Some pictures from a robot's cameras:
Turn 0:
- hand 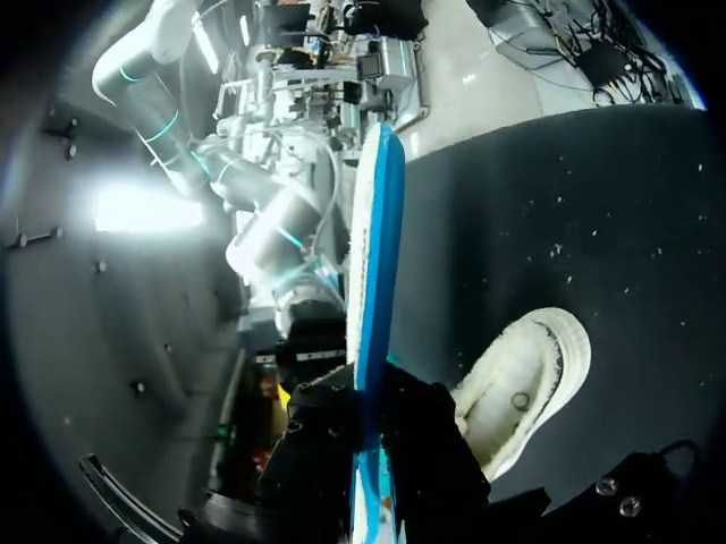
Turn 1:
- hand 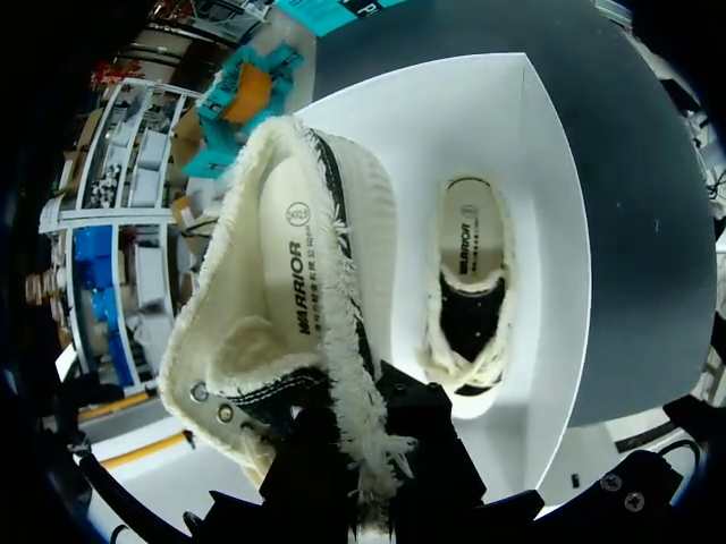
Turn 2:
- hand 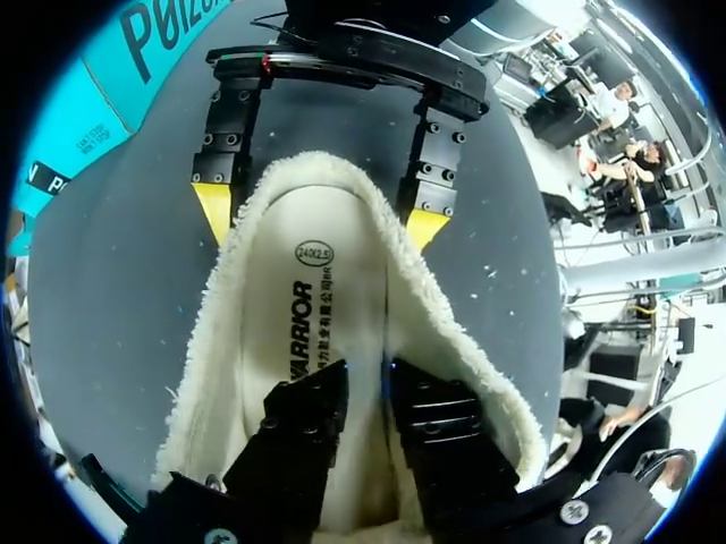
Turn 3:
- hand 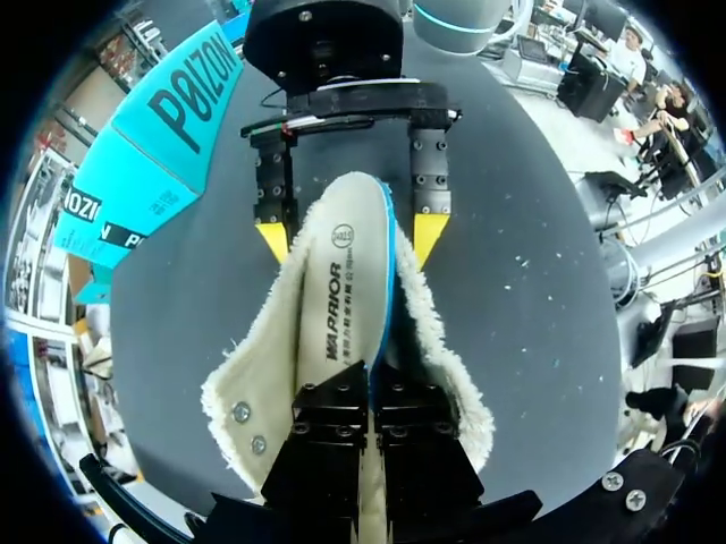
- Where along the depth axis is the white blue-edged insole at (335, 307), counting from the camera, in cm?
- The range from the camera to the white blue-edged insole at (335, 307) is 11.3 cm.
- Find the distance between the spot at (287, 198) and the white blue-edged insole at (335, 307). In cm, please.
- The estimated distance from the white blue-edged insole at (335, 307) to the spot at (287, 198) is 7.3 cm.
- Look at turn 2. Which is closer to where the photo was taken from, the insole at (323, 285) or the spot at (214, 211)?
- Between the insole at (323, 285) and the spot at (214, 211), the one that comes first in depth is the spot at (214, 211).
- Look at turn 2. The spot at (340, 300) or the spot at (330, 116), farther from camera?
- Of the spot at (340, 300) and the spot at (330, 116), the one with the larger depth is the spot at (330, 116).
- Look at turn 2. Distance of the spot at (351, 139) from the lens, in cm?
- The spot at (351, 139) sits 14.5 cm from the camera.
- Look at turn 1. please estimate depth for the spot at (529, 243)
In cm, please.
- The z-distance from the camera to the spot at (529, 243) is 21.7 cm.
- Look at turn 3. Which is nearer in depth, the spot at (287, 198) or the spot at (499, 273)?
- Of the two, the spot at (287, 198) and the spot at (499, 273), the one nearest the camera is the spot at (287, 198).
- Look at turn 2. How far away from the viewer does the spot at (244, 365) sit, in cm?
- Relative to the camera, the spot at (244, 365) sits at a depth of 9.2 cm.
